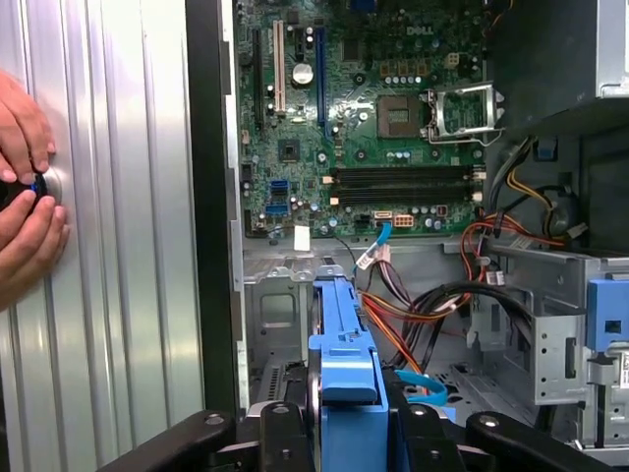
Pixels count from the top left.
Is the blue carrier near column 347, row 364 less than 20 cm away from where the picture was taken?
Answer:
Yes.
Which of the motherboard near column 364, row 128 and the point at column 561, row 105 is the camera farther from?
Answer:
The motherboard near column 364, row 128 is farther.
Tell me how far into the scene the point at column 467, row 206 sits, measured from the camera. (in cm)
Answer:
I'd say 39.3 cm.
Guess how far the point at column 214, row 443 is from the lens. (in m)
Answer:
About 0.099 m.
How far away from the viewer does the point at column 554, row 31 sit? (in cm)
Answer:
Depth: 28.5 cm.
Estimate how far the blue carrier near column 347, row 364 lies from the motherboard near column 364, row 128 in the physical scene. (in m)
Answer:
Close to 0.303 m.
